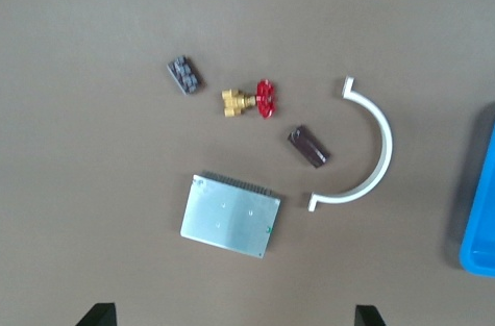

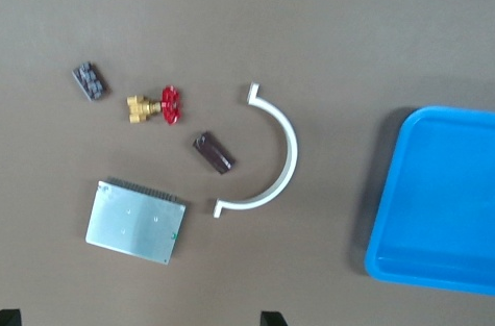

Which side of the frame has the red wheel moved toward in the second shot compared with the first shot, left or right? left
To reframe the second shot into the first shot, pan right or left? left
